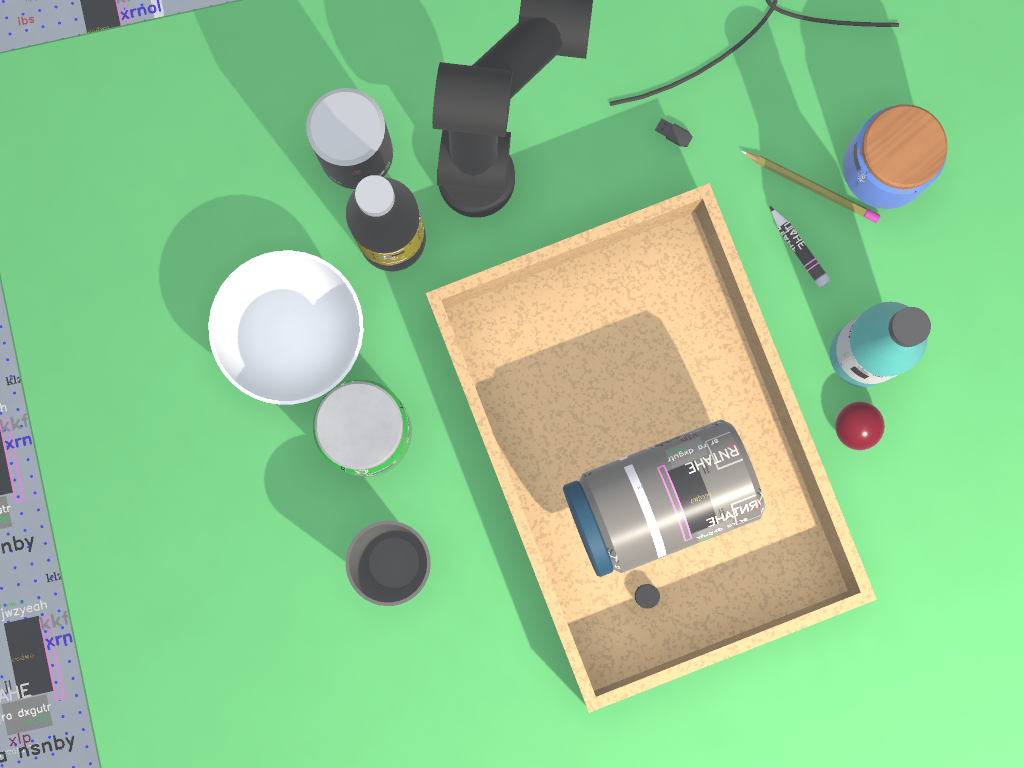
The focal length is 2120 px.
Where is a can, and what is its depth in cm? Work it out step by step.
Pixel: (349, 136)
Edge pixels: (314, 152), (384, 122)
Span in the image = √((384 − 314)² + (152 − 122)²) = 76 px
Physical span ≈ 6.3 cm
Distance from the camera = focal length × physical span / span in the image = 2120 × 6.3 / 76 = 175.7 cm
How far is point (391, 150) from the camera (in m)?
1.860
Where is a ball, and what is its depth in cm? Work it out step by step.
Pixel: (859, 425)
Edge pixels: (842, 408), (876, 442)
Span in the image = √((876 − 842)² + (442 − 408)²) = 48 px
Physical span ≈ 4.1 cm
Distance from the camera = focal length × physical span / span in the image = 2120 × 4.1 / 48 = 181.1 cm
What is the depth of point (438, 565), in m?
1.859
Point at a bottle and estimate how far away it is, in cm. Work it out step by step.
Pixel: (880, 344)
Edge pixels: (865, 311), (896, 374)
Span in the image = √((896 − 865)² + (374 − 311)²) = 70 px
Physical span ≈ 5.8 cm
Distance from the camera = focal length × physical span / span in the image = 2120 × 5.8 / 70 = 175.7 cm
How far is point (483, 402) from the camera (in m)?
1.868
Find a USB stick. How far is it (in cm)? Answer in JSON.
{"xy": [674, 133], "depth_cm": 187.9}
